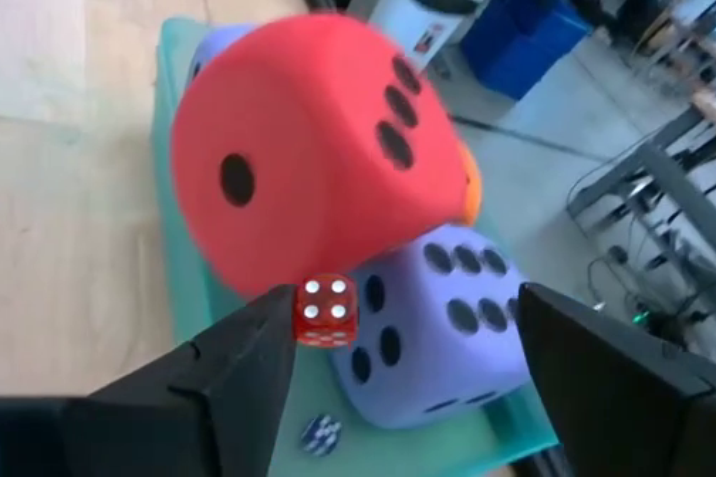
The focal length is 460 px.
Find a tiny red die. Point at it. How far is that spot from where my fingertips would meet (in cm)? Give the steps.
Where the fingertips would meet: at (407, 305), depth ≈ 10.9 cm
Tiny red die: at (324, 311), depth ≈ 10.7 cm
Ahead = object depth − fingertip depth = 10.7 − 10.9 = -0.2 cm
Right of the fingertips ≈ -1.9 cm
Down from the fingertips ≈ 0.1 cm
Total distance = √(ahead² + right² + down²) = √((-0.2)² + (-1.9)² + 0.1²) = 1.9 cm
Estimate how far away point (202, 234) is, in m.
0.16
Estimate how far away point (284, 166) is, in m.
0.14
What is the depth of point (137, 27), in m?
0.34
